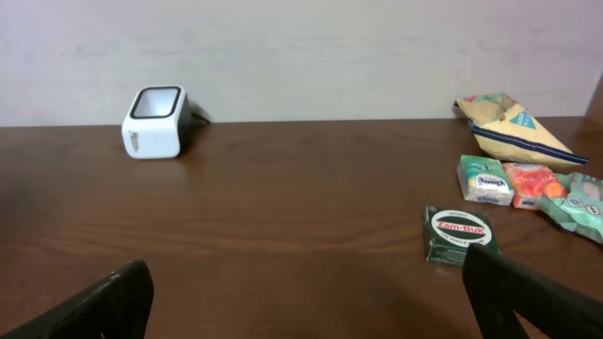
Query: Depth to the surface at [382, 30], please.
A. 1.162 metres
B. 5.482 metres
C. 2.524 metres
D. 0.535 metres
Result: D
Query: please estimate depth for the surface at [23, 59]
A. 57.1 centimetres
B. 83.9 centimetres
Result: A
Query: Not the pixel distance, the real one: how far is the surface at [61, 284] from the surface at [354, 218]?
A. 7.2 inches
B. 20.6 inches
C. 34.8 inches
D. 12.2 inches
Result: D
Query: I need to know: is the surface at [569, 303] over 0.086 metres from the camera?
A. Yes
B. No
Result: B
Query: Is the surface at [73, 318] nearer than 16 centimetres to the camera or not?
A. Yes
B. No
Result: A
